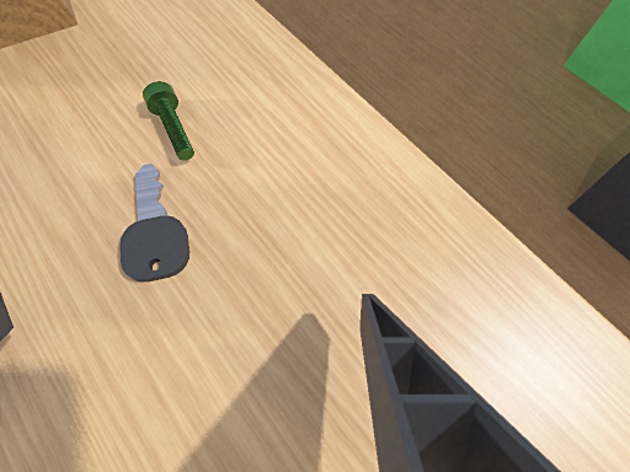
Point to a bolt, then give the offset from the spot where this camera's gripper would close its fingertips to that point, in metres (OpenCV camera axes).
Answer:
(164, 105), offset (-0.021, -0.066, 0.040)

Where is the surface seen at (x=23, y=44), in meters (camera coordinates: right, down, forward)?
(-0.122, -0.080, 0.159)

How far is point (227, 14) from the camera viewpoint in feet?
0.543

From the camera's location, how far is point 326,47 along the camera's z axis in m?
1.378

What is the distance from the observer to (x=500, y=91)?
129.6cm

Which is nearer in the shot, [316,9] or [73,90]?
[73,90]

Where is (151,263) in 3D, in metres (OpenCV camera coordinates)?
(-0.052, 0.009, 0.120)

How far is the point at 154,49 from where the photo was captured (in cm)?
15.7

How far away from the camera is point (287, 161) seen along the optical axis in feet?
0.447

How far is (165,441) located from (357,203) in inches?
3.58

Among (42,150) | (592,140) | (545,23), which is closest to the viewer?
(42,150)

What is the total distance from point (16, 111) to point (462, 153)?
1225 mm

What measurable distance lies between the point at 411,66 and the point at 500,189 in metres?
0.544

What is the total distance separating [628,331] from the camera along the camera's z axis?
0.989m

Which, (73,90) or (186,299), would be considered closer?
(186,299)

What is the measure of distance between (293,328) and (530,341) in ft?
0.231

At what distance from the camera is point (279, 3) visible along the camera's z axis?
4.819ft

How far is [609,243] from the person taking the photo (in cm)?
107.5

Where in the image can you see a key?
[153,234]
